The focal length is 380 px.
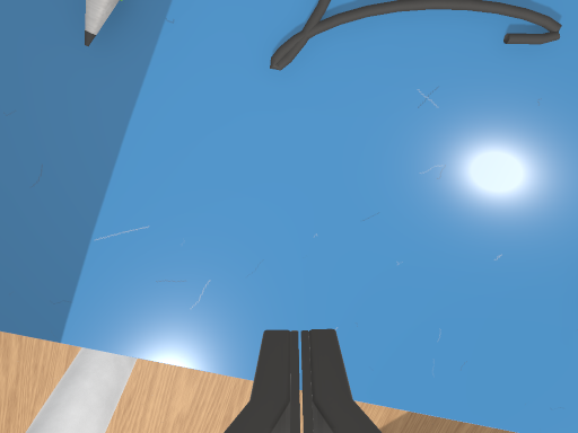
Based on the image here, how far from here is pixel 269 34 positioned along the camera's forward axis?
0.201 meters

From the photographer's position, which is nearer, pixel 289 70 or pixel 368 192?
pixel 289 70

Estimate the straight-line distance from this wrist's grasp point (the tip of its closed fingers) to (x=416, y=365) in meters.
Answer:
0.211

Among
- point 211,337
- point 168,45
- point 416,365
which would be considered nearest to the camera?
point 168,45

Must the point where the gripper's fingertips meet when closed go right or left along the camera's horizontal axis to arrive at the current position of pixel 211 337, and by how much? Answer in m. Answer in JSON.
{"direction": "left", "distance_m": 0.056}

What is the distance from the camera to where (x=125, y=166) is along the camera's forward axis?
0.217 m

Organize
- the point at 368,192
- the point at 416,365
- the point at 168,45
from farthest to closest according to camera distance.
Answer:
1. the point at 416,365
2. the point at 368,192
3. the point at 168,45

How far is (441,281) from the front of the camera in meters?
0.260

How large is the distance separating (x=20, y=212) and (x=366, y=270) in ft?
0.702

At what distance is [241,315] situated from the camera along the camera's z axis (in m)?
0.255

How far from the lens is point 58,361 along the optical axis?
1.008 meters

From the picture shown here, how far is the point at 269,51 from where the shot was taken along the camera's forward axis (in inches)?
8.03

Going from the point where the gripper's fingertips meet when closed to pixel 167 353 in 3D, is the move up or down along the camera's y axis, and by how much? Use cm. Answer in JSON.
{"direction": "down", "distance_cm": 5.7}

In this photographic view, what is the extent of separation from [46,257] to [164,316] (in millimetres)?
79

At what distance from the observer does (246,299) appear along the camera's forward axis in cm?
25.1

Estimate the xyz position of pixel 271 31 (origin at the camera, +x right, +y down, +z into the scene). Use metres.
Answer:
(-0.009, -0.099, 0.201)

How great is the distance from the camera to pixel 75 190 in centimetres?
21.8

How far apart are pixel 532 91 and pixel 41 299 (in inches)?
12.87

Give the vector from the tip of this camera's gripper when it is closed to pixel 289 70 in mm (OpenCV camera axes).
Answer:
(-3, -118, 101)

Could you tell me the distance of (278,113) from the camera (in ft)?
0.704

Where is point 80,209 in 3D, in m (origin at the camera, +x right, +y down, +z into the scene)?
(-0.123, -0.004, 0.222)

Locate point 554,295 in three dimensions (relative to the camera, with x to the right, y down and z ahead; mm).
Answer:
(192, 58, 272)

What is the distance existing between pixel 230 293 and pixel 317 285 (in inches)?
2.28

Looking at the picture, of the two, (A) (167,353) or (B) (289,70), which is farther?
(A) (167,353)

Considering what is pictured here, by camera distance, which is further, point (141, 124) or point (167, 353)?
point (167, 353)

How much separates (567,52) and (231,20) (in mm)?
192

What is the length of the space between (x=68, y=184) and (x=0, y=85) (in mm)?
59
